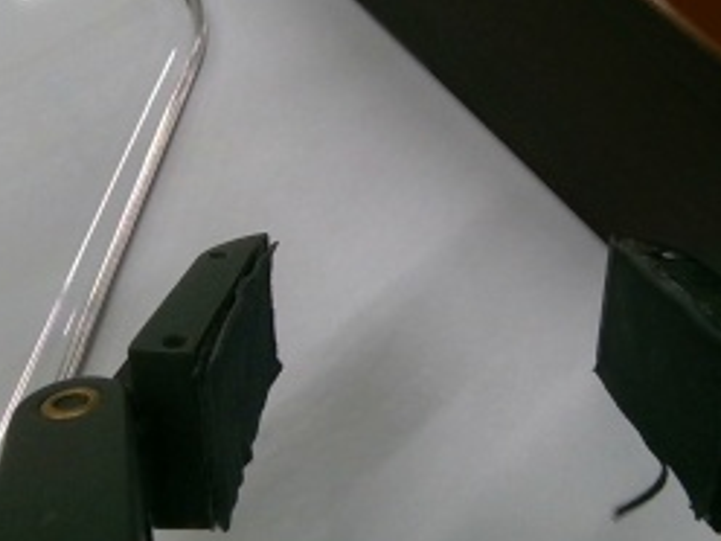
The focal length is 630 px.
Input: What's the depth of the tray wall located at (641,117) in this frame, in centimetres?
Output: 11.4 centimetres
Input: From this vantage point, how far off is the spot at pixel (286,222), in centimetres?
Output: 15.5 centimetres
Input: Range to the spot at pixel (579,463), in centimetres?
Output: 13.5 centimetres
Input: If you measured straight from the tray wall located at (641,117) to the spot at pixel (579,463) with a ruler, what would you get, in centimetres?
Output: 7.3 centimetres
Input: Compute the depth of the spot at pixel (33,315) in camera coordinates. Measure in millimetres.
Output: 146 millimetres
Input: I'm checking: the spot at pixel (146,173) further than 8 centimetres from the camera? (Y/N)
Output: Y
